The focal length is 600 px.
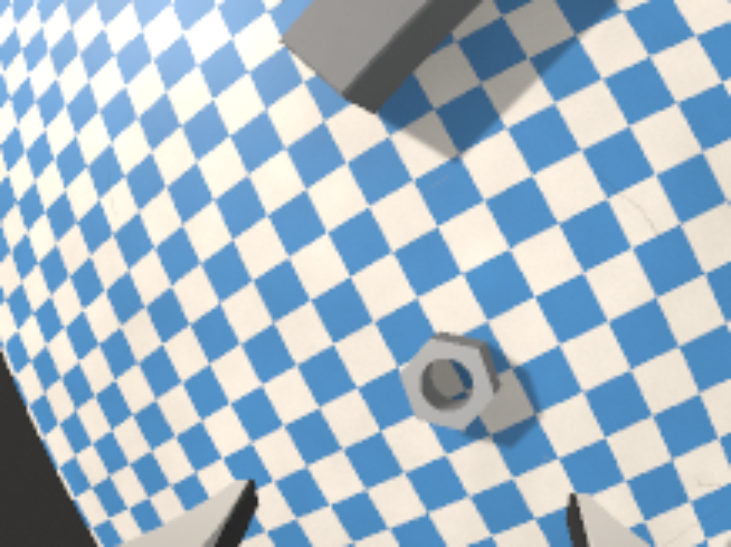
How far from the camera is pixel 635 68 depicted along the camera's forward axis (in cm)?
16.0

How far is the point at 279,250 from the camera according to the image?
20.3cm

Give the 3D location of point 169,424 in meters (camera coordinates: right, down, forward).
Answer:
(-0.081, 0.058, 0.227)

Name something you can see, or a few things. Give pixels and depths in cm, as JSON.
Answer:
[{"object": "nut", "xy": [440, 404], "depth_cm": 17.8}]

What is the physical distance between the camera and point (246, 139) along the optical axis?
0.205m

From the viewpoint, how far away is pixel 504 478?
0.181 metres

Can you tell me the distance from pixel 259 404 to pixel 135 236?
0.083 m

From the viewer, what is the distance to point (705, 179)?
0.506ft

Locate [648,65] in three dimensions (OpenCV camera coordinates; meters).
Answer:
(0.082, -0.065, 0.158)

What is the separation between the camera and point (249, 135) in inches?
8.07

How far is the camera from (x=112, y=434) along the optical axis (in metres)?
0.240

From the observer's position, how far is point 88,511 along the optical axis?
0.252 meters
